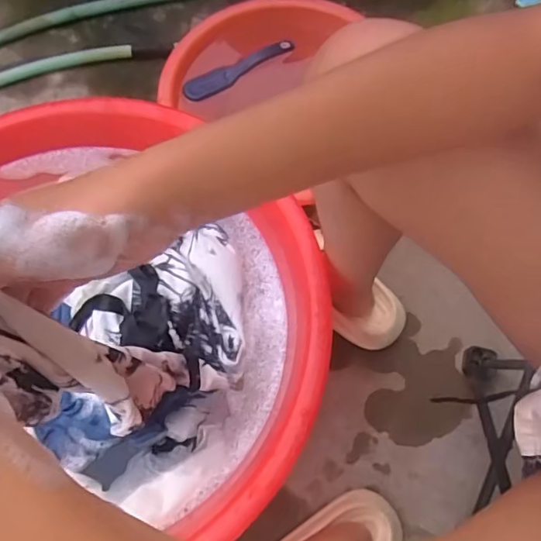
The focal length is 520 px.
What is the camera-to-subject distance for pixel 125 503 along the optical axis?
0.571 m

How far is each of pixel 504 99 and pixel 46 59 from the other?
0.845 m

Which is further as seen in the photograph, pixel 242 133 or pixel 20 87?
pixel 20 87

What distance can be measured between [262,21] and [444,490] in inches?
29.01

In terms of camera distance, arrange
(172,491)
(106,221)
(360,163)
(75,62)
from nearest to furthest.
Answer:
(106,221), (360,163), (172,491), (75,62)

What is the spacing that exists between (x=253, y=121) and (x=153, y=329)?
40.4cm

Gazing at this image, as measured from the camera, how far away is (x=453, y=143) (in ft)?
0.937

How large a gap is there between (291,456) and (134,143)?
450 millimetres

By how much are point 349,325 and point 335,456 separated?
0.174 metres

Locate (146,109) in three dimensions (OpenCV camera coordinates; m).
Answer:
(-0.159, -0.207, 0.667)

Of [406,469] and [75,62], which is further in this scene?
[75,62]

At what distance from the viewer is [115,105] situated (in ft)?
2.218

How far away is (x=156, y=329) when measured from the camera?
1.984ft

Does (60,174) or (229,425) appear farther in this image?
(60,174)

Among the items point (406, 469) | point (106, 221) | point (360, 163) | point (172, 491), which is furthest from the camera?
point (406, 469)

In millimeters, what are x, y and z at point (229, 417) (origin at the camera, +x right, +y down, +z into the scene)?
(-48, 173, 611)

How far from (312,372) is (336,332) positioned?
0.205 metres

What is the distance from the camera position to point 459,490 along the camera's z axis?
0.674 meters

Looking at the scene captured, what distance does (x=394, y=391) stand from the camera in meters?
0.719

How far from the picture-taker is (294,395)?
54.0 cm

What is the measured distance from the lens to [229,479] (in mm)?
578

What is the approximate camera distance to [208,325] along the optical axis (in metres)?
0.633

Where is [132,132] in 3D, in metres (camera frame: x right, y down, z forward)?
(-0.183, -0.183, 0.687)
